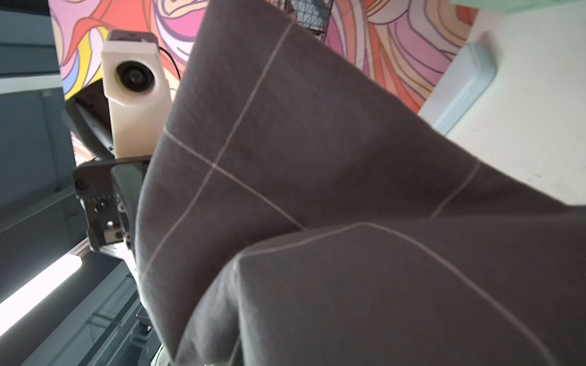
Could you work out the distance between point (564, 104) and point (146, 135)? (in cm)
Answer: 40.7
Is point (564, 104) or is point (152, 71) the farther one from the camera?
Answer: point (564, 104)
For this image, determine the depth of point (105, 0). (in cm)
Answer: 48.7
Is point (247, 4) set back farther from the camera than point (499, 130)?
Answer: No
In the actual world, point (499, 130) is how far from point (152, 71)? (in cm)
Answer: 41.9
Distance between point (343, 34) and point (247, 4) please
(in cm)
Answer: 51.5
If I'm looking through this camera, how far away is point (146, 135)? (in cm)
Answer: 18.1
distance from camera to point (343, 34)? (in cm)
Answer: 51.6
